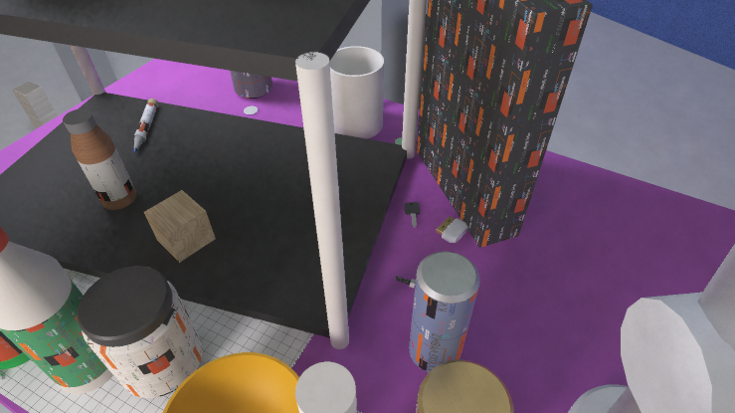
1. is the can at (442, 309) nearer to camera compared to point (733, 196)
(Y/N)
Y
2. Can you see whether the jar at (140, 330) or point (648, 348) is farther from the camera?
The jar at (140, 330) is deeper.
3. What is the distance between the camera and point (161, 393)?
The camera is 473 mm from point (161, 393).
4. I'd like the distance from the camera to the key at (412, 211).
Roughly 645 mm.
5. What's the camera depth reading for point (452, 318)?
419 mm, roughly.
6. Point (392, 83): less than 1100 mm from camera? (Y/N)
N
